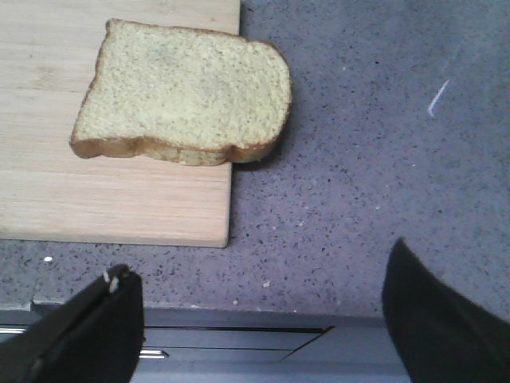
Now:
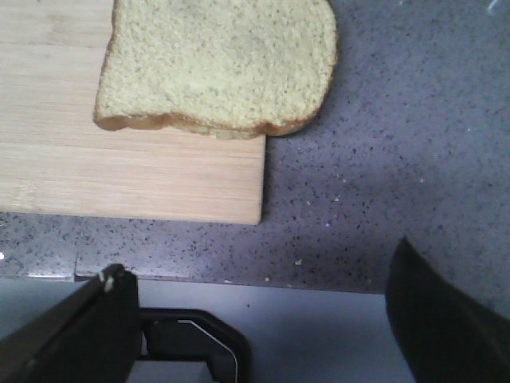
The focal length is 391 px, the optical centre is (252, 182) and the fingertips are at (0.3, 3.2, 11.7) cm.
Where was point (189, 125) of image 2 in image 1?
[160, 149]
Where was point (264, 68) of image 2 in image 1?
[228, 103]
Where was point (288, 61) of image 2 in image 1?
[250, 98]
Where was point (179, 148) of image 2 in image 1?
[150, 173]
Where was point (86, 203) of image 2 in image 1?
[53, 222]
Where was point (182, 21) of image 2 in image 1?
[158, 68]
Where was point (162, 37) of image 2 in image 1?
[140, 79]
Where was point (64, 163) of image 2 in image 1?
[36, 186]
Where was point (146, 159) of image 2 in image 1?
[117, 183]
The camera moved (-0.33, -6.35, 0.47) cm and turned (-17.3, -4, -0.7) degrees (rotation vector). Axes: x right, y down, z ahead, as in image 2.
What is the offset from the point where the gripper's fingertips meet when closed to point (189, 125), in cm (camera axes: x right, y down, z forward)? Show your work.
In image 1: (160, 149)
Lens distortion: small
Corrected for the turn = (160, 149) rotated by (17.3, 4, 0.7) degrees = (184, 23)
Disparity in y = 23 - 125 = -102 px
Pixels from centre = 23 - 182 = -159 px
Depth = (focal length * move down - pixels from centre * move ahead) / disparity = (391 * (-6.35) - (-159) * 0.47) / (-102) = (-2482.85 - (-74.73)) / (-102) = -2408.12 / (-102) = 23.6 cm
Right of the camera = (x - centre x) * depth / focal length = (189 - 252) * 23.6 / 391 = -3.8 cm
Down from the camera = (y - centre y) * depth / focal length = (125 - 182) * 23.6 / 391 = -3.4 cm
Offset = (right, down, depth) - fingertips = (-3.8, -3.4, 23.6) - (0.3, 3.2, 11.7) = (-4.1, -6.6, 11.9) cm
Would the fingertips close on that exact spot? no
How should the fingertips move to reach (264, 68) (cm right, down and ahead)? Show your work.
In image 1: (228, 103)
Lens distortion: small
Corrected for the turn = (228, 103) rotated by (17.3, 4, 0.7) degrees = (256, -32)
Disparity in y = -32 - 68 = -100 px
Pixels from centre = -32 - 182 = -214 px
Depth = (focal length * move down - pixels from centre * move ahead) / disparity = (391 * (-6.35) - (-214) * 0.47) / (-100) = (-2482.85 - (-100.58)) / (-100) = -2382.27 / (-100) = 23.8 cm
Right of the camera = (x - centre x) * depth / focal length = (264 - 252) * 23.8 / 391 = 0.7 cm
Down from the camera = (y - centre y) * depth / focal length = (68 - 182) * 23.8 / 391 = -6.9 cm
Offset = (right, down, depth) - fingertips = (0.7, -6.9, 23.8) - (0.3, 3.2, 11.7) = (0.4, -10.1, 12.1) cm
Would the fingertips close on that exact spot? no
